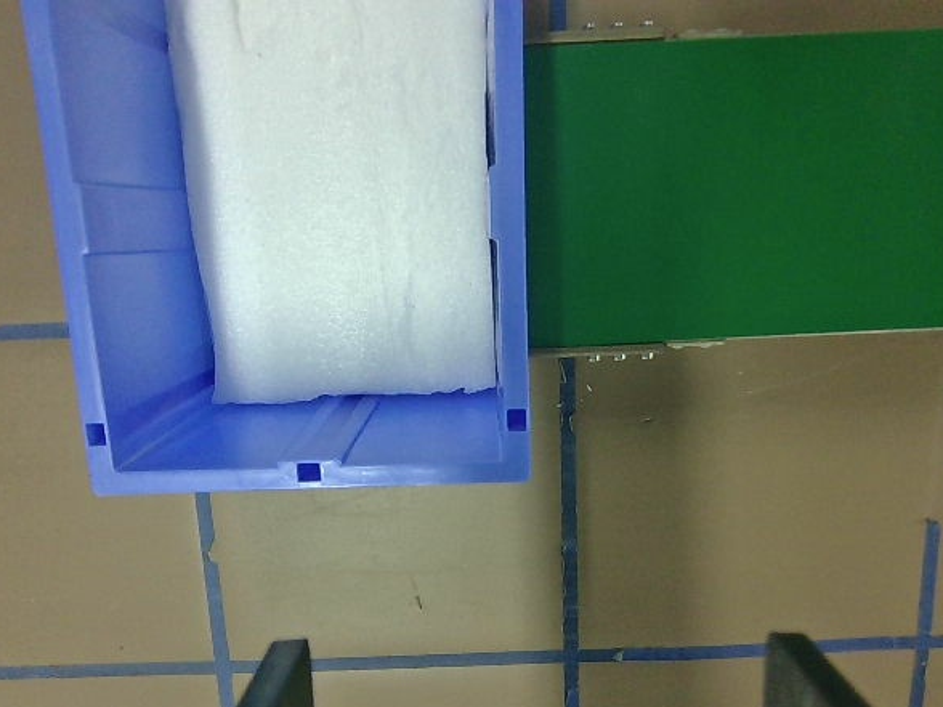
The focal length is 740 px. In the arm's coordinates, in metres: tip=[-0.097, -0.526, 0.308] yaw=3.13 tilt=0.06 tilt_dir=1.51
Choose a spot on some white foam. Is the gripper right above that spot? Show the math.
White foam: at (332, 113)
Spot straight below the gripper: (505, 449)
Gap right in the picture ≈ -0.089 m
Gap up in the picture ≈ 0.165 m
Picture right, in the arm's axes = (cos(yaw), sin(yaw)) = (cos(3.13), sin(3.13)) = (-1.000, 0.012)
Picture up, in the arm's axes = (-sin(yaw), cos(yaw)) = (-0.012, -1.000)
Move = gap right × picture right + gap up × picture up = -0.089 × (-1.000, 0.012) + 0.165 × (-0.012, -1.000) = (0.087, -0.166) m
Goal = tip + move = (-0.097, -0.526) + (0.087, -0.166) = (-0.010, -0.692) m
Length of the move = √(0.087² + (-0.166)²) = 0.187 m
Lined up (within 0.02 m)? 0.187 ≥ 0.02, so no
